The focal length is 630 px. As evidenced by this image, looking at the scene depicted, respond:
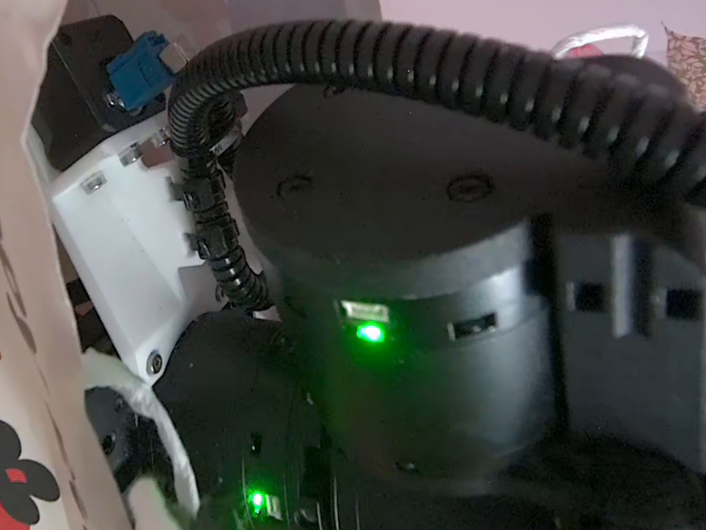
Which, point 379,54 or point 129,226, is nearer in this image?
point 379,54

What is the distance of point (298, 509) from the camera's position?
0.16 m

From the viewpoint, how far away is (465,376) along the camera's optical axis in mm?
110

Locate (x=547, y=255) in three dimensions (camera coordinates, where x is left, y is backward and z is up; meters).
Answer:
(-0.026, -0.101, 0.002)

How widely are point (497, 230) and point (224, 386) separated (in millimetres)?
99

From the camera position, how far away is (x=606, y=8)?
78.6cm

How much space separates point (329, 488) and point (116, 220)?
8.2 cm

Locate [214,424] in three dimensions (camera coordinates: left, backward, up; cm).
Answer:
(3.7, -16.8, -3.9)

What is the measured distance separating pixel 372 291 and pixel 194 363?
9.5 cm

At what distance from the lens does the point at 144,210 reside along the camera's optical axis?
16.9 cm

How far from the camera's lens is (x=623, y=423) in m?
0.12

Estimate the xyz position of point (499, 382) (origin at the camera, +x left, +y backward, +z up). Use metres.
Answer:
(-0.021, -0.113, -0.017)

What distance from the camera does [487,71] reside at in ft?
0.30

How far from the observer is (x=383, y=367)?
0.357ft

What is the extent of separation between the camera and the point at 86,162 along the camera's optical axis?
15.4 cm

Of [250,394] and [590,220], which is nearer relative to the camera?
[590,220]

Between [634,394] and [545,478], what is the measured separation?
28 mm

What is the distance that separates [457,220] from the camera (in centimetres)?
9.5

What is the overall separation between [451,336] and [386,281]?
0.02 meters
